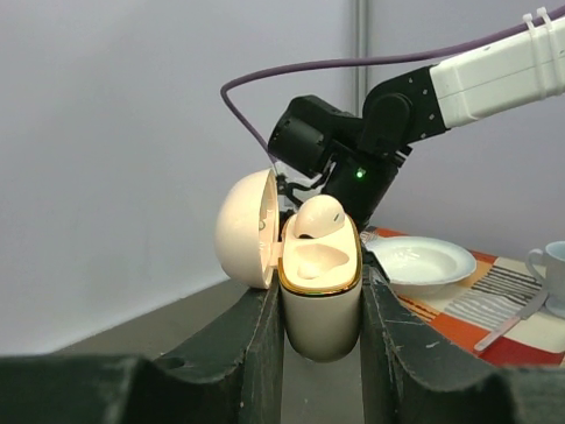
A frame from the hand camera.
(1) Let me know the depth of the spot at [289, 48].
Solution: Roughly 872 millimetres.
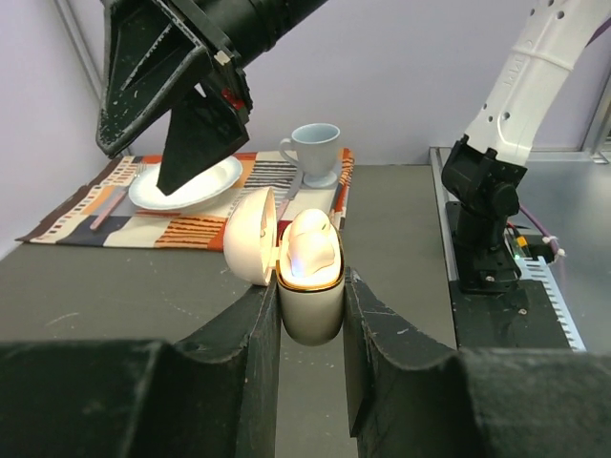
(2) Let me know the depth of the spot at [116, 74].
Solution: Roughly 209 millimetres.
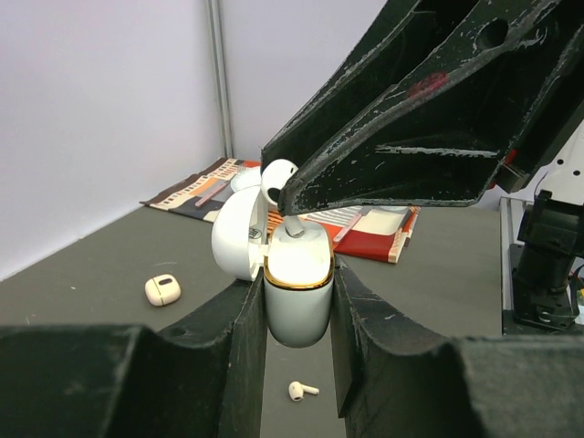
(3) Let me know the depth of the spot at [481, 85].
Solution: Roughly 122 millimetres.
